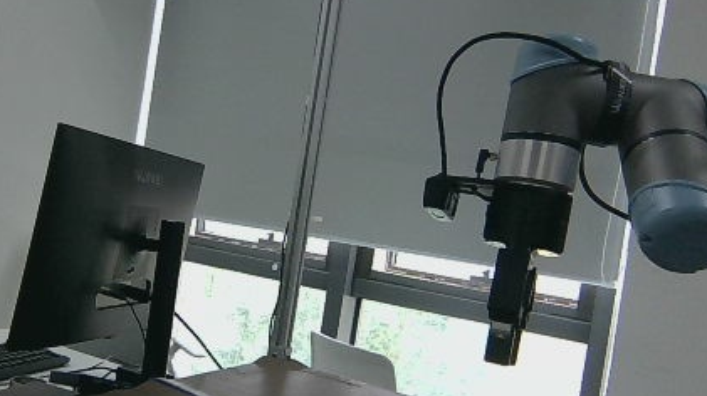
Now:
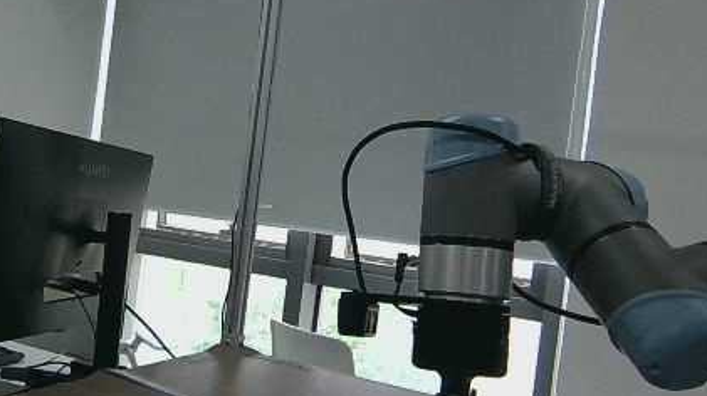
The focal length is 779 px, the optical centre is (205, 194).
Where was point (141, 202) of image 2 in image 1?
[192, 210]
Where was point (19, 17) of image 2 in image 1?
[68, 22]
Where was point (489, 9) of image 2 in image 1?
[543, 24]
